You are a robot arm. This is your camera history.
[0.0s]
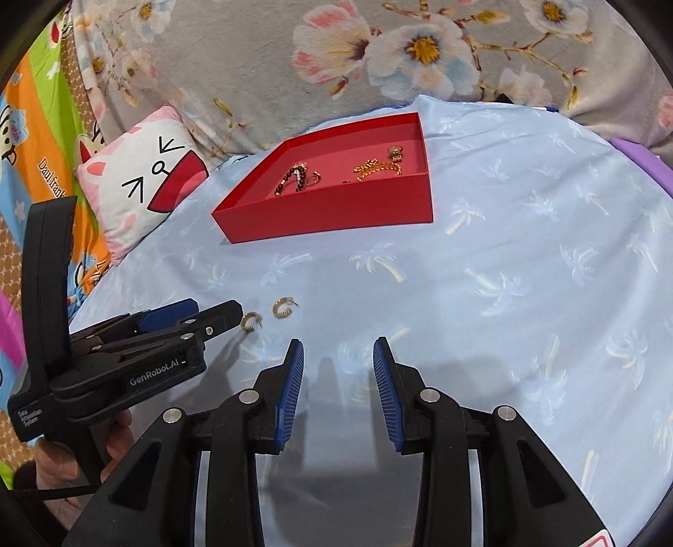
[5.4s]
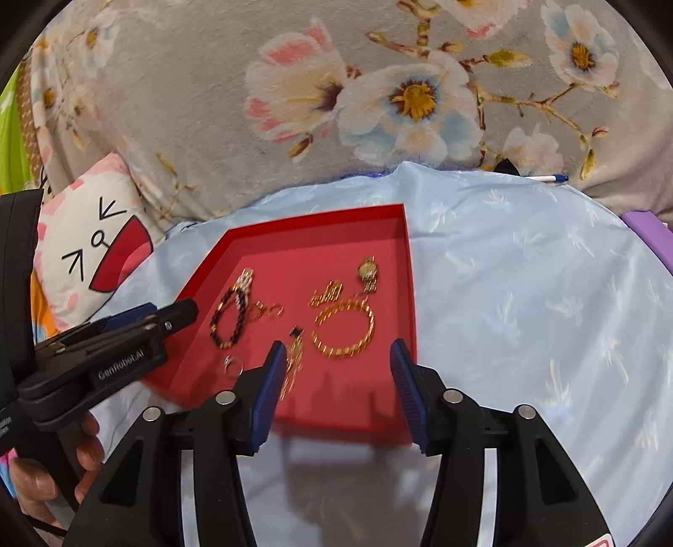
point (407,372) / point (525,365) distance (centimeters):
14.3
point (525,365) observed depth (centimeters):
16.0
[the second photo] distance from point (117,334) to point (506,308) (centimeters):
27.6
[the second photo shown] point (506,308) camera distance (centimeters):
20.2
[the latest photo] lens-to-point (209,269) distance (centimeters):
30.1
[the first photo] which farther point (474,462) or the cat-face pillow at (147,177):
cat-face pillow at (147,177)
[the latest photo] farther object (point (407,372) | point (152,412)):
point (407,372)
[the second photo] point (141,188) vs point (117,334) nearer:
point (117,334)
